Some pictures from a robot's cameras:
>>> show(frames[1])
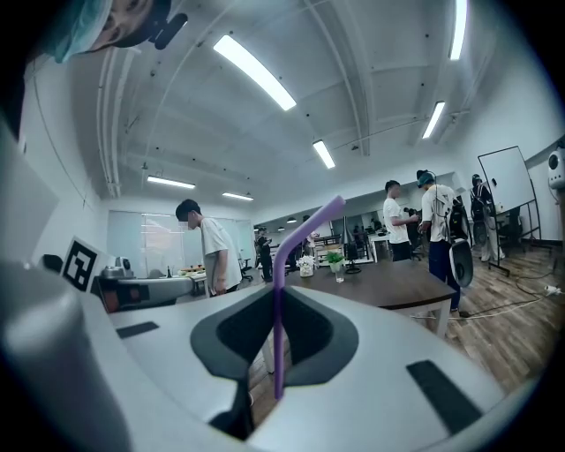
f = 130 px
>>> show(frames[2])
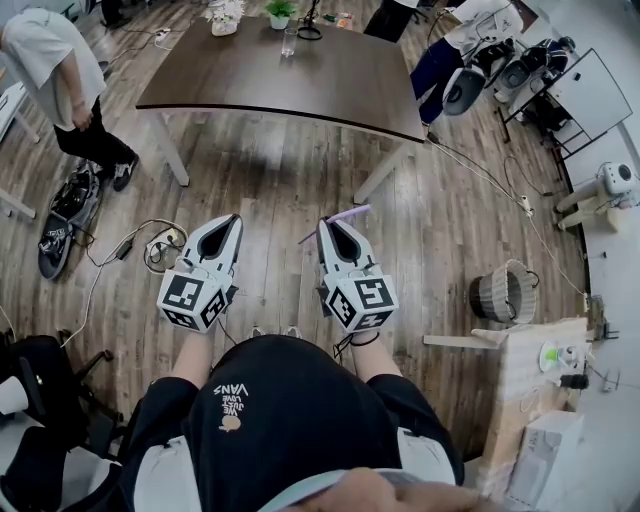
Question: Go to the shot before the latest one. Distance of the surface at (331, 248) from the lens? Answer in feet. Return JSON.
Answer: {"answer_ft": 11.9}

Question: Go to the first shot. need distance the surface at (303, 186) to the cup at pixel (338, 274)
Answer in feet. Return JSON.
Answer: {"answer_ft": 14.4}

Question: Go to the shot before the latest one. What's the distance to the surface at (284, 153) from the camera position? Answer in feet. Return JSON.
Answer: {"answer_ft": 12.1}

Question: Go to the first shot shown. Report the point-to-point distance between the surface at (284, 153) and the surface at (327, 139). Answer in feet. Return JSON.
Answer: {"answer_ft": 4.2}

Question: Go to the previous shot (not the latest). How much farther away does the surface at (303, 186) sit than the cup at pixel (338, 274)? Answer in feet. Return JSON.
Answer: {"answer_ft": 13.1}

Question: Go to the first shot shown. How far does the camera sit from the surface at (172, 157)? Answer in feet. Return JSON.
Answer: {"answer_ft": 9.3}

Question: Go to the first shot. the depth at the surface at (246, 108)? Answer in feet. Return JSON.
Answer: {"answer_ft": 6.9}

